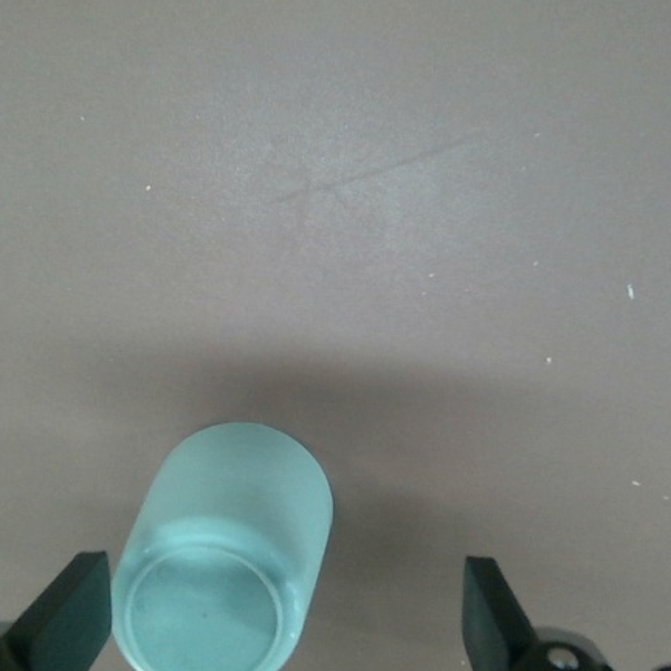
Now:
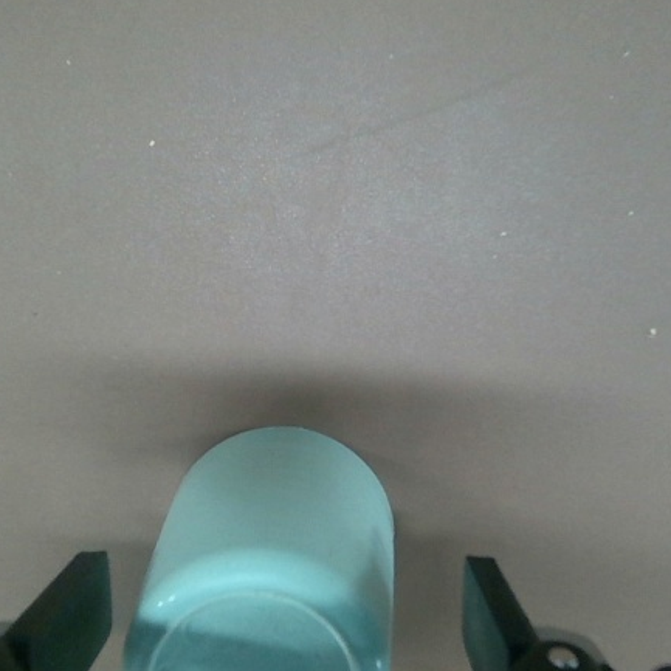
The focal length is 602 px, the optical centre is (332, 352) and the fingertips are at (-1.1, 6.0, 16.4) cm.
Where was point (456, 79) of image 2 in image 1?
[398, 147]
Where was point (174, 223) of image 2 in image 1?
[164, 254]
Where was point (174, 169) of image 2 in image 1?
[166, 210]
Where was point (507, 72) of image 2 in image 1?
[440, 143]
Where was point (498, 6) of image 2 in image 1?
[435, 90]
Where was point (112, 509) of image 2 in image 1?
[105, 481]
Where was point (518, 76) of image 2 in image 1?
[448, 148]
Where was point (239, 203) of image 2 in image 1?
[218, 240]
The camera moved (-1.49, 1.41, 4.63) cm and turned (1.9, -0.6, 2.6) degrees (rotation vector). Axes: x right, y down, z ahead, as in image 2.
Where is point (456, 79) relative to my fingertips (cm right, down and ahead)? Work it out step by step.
In image 1: (398, 147)
Lens distortion: small
With the camera's turn undone = (398, 147) rotated by (-1.9, 0.6, -2.6) degrees = (395, 166)
Parallax in y = 166 − 79 = 87 px
Pixels from centre = 166 − 352 = -186 px
Depth = (focal length × move down − pixels from centre × move ahead) / parallax = (602 × 1.41 − (-186) × 4.63) / 87 = (848.82 − (-861.18)) / 87 = 1710 / 87 = 19.7 cm
Right of the camera = (x − centre x) × depth / focal length = (456 − 332) × 19.7 / 602 = 4.1 cm
Down from the camera = (y − centre y) × depth / focal length = (79 − 352) × 19.7 / 602 = -8.9 cm
From the fingertips = (right, down, depth) − fingertips = (4.1, -8.9, 19.7) − (-1.1, 6.0, 16.4) = (5.2, -14.9, 3.3) cm
Between the fingers? no
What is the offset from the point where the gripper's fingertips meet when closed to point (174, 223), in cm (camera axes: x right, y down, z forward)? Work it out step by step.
In image 1: (164, 254)
Lens distortion: small
With the camera's turn undone = (164, 254) rotated by (-1.9, 0.6, -2.6) degrees = (168, 282)
Parallax in y = 282 − 223 = 59 px
Pixels from centre = 282 − 352 = -70 px
Depth = (focal length × move down − pixels from centre × move ahead) / parallax = (602 × 1.41 − (-70) × 4.63) / 59 = (848.82 − (-324.1)) / 59 = 1172.92 / 59 = 19.9 cm
Right of the camera = (x − centre x) × depth / focal length = (174 − 332) × 19.9 / 602 = -5.2 cm
Down from the camera = (y − centre y) × depth / focal length = (223 − 352) × 19.9 / 602 = -4.3 cm
From the fingertips = (right, down, depth) − fingertips = (-5.2, -4.3, 19.9) − (-1.1, 6.0, 16.4) = (-4.1, -10.3, 3.5) cm
Between the fingers? no
